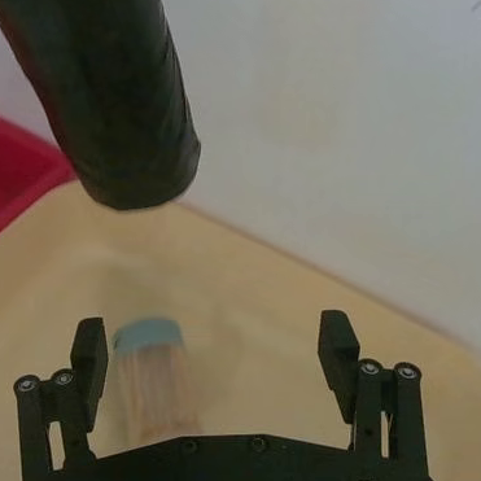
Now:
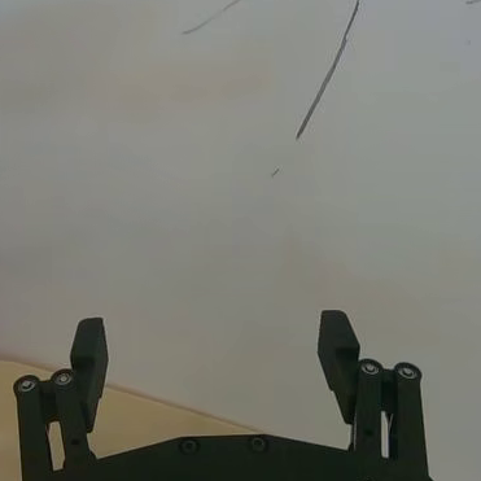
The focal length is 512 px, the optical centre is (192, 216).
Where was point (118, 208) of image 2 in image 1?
[268, 32]
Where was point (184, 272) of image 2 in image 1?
[328, 117]
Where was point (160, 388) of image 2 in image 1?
[272, 234]
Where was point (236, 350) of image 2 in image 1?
[365, 211]
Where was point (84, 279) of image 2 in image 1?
[215, 109]
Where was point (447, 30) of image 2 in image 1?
out of view
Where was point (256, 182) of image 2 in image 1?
[446, 18]
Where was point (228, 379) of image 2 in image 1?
[348, 238]
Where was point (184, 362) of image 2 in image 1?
[305, 213]
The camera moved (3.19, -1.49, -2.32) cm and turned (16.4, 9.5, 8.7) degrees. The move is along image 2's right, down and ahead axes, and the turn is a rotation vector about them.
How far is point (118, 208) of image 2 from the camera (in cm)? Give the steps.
Match in image 1: (268, 32)
Lens distortion: small
Corrected for the turn = (268, 32) rotated by (-16.4, -9.5, -8.7) degrees = (164, 184)
Disparity in x = 164 - 118 = 46 px
Pixels from centre = 164 - 192 = -28 px
Depth = (focal length * move right - pixels from centre * move ahead) / disparity = (512 * 3.19 - (-28) * (-2.32)) / 46 = (1633.28 - 64.96) / 46 = 1568.32 / 46 = 34.1 cm
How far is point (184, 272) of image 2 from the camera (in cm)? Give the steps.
Match in image 1: (328, 117)
Lens distortion: small
Corrected for the turn = (328, 117) rotated by (-16.4, -9.5, -8.7) degrees = (234, 253)
Disparity in x = 234 - 184 = 50 px
Pixels from centre = 234 - 192 = 42 px
Depth = (focal length * move right - pixels from centre * move ahead) / disparity = (512 * 3.19 - 42 * (-2.32)) / 50 = (1633.28 - (-97.44)) / 50 = 1730.72 / 50 = 34.6 cm
